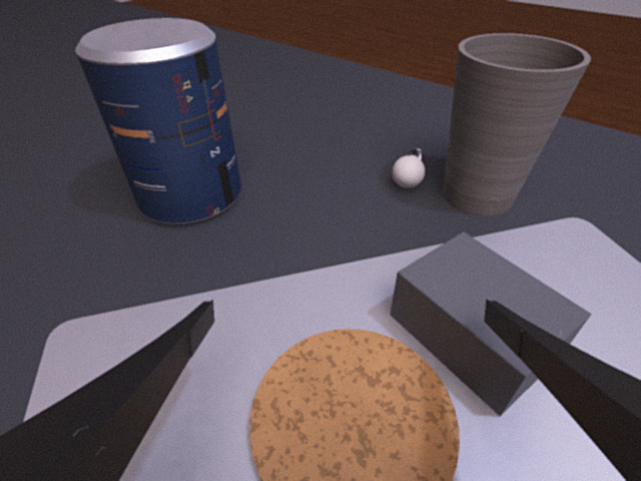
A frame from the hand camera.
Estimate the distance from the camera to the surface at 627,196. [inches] 11.2 in
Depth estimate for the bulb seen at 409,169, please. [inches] 11.0 in
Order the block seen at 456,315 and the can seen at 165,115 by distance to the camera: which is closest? The block
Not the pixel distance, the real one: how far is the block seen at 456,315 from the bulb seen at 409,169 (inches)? 5.5 in
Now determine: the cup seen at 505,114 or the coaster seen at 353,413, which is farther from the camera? The cup
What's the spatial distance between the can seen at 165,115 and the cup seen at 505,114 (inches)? 7.3 in
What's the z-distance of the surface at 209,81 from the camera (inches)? 8.7 in
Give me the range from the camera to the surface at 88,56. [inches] 7.8 in
